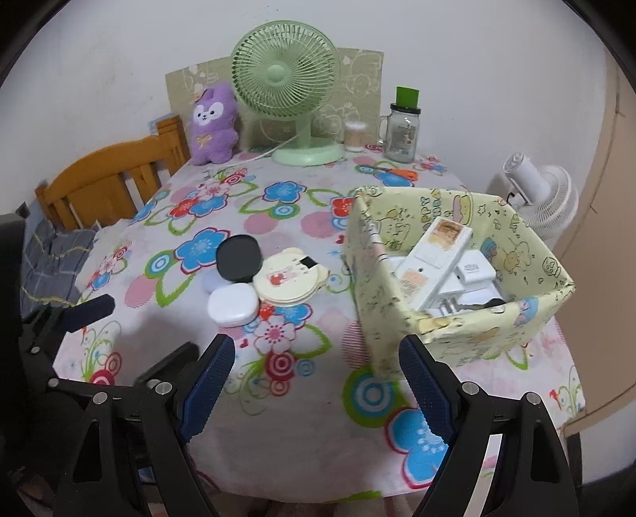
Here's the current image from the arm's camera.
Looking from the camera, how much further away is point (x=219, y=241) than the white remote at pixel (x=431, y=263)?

Approximately 11.2cm.

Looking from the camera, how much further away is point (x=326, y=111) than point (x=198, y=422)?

Approximately 48.7cm.

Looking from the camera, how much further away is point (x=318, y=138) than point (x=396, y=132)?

Approximately 10.4cm.

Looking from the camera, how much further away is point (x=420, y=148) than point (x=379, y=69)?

Approximately 15.7cm.

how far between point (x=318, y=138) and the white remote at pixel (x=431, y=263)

Roughly 50.9cm in a straight line.

